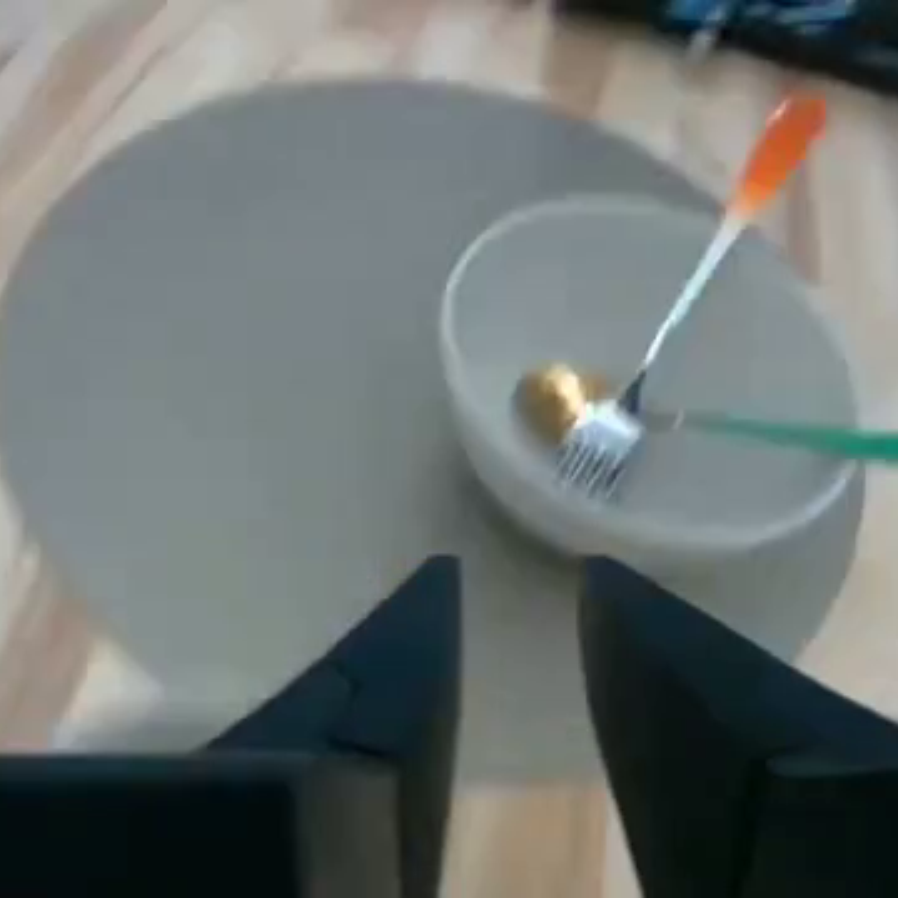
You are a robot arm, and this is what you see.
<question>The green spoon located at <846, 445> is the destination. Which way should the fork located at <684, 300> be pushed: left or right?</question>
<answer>Right.</answer>
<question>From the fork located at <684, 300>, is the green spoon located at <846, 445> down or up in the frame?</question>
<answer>Down.</answer>
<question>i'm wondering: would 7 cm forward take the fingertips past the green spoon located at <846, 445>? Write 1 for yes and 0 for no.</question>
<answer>0</answer>
